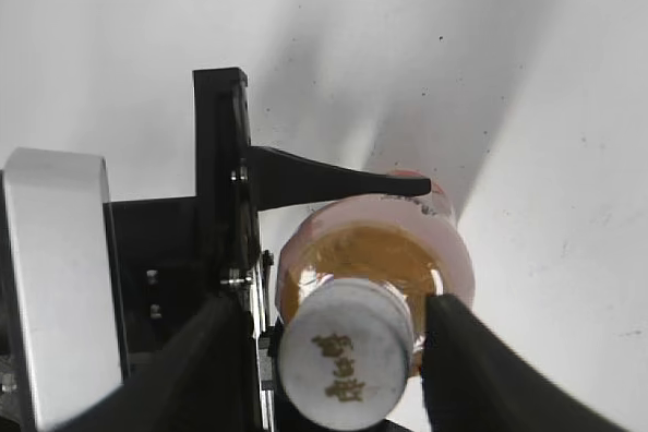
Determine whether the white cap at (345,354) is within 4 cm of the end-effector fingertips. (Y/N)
Y
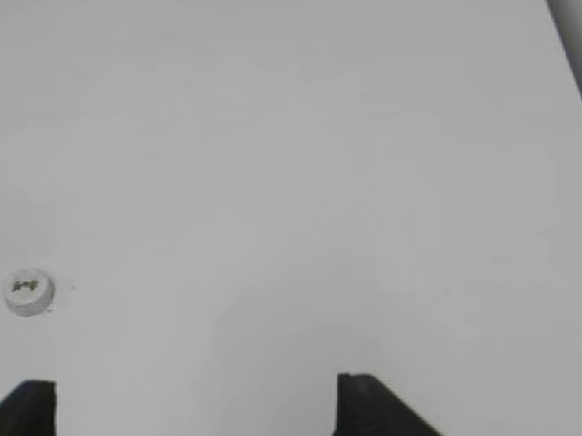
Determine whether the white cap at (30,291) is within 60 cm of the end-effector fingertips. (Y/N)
Y
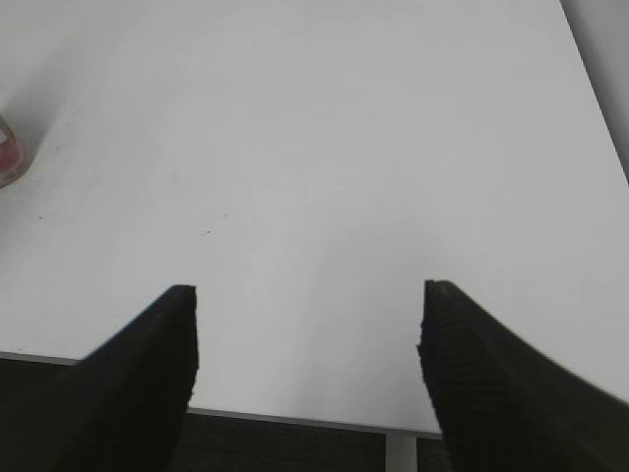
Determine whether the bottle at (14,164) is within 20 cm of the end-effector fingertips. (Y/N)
N
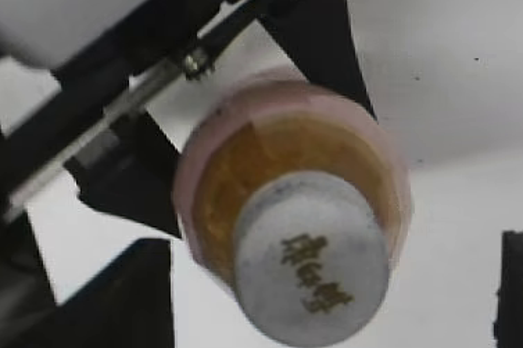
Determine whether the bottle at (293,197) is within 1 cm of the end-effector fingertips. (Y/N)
N
